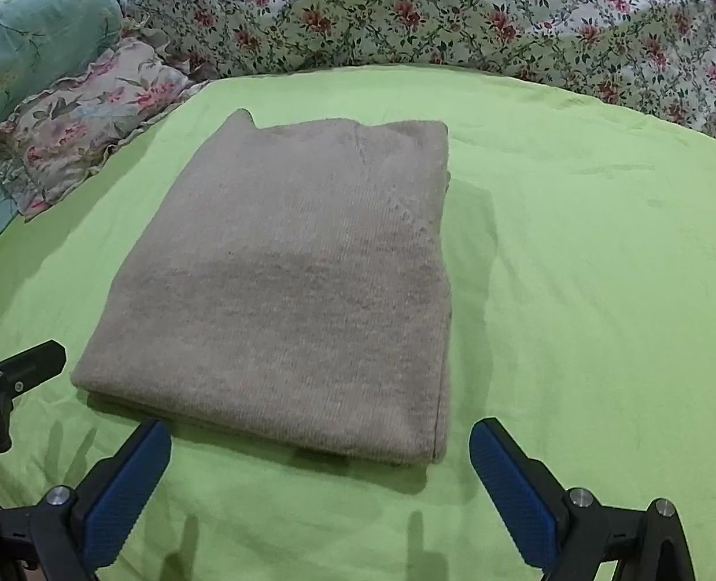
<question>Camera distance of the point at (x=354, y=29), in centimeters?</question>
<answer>47.9 centimeters.</answer>
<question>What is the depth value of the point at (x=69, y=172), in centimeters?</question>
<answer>46.3 centimeters.</answer>
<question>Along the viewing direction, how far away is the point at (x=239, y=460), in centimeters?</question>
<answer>16.8 centimeters.</answer>
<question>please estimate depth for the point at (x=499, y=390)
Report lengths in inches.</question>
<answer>7.1 inches.</answer>
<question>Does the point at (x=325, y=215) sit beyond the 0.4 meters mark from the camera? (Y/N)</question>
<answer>N.</answer>
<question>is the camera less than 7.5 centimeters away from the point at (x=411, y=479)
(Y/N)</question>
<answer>N.</answer>
